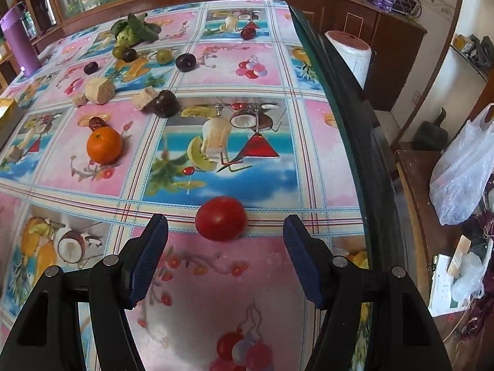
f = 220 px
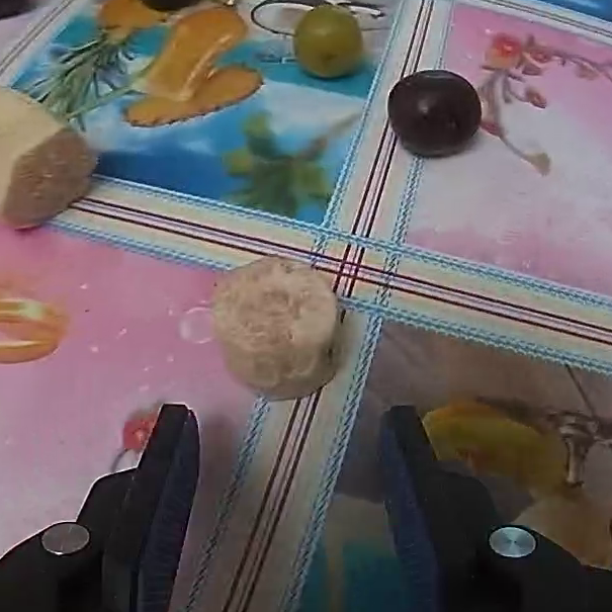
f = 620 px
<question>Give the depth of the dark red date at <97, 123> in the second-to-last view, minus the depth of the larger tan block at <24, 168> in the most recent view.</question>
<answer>2.1 inches</answer>
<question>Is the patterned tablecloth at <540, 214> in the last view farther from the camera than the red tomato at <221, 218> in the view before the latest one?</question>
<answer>yes</answer>
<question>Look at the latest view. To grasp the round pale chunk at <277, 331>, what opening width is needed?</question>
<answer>1.1 inches</answer>
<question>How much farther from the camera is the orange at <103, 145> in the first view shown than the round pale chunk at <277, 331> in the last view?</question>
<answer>1.5 inches</answer>
